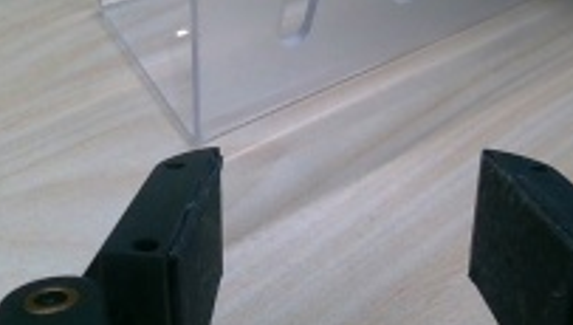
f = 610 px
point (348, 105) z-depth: 19 centimeters.
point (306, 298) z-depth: 15 centimeters.
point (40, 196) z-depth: 16 centimeters.
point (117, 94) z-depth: 18 centimeters.
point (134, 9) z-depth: 20 centimeters.
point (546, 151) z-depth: 19 centimeters.
